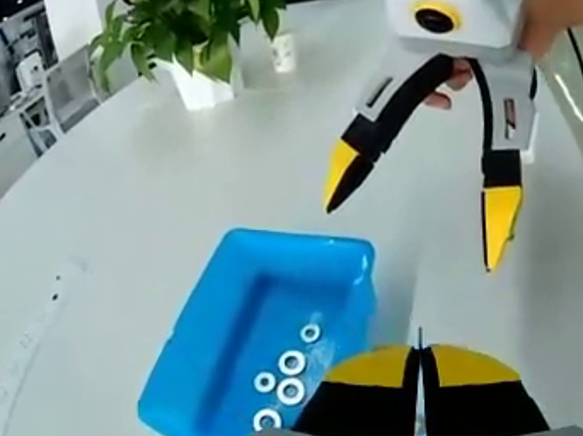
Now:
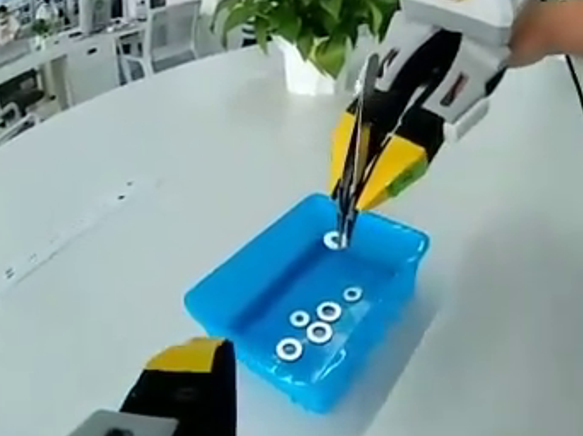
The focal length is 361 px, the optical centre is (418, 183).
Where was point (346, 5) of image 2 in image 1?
[217, 1]
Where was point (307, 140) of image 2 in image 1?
[216, 160]
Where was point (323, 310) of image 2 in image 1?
[285, 364]
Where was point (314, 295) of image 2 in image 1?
[271, 349]
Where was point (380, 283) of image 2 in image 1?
[336, 314]
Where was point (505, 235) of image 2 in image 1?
[457, 202]
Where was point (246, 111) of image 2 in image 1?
[150, 149]
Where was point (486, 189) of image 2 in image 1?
[421, 153]
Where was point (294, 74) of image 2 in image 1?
[187, 90]
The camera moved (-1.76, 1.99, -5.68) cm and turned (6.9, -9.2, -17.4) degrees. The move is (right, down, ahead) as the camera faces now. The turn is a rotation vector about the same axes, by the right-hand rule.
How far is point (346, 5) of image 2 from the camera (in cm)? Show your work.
In image 1: (217, 1)
Lens distortion: too large to triangulate
Depth ≈ 58.9 cm
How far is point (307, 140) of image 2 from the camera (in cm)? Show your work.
In image 1: (216, 160)
Lens distortion: too large to triangulate
Depth ≈ 54.1 cm
